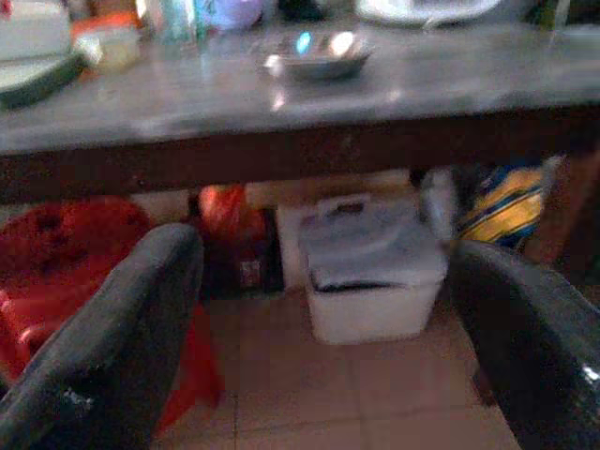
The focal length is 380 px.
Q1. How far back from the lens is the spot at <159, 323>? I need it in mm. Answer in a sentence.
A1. Its depth is about 72 mm.

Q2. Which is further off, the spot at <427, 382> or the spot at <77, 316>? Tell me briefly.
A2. The spot at <427, 382>, by depth.

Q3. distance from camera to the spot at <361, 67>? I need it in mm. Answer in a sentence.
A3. The depth is 430 mm.

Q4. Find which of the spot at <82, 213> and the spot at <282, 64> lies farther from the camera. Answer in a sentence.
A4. The more distant is the spot at <82, 213>.

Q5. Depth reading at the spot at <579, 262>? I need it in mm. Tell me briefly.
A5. About 571 mm from the camera.

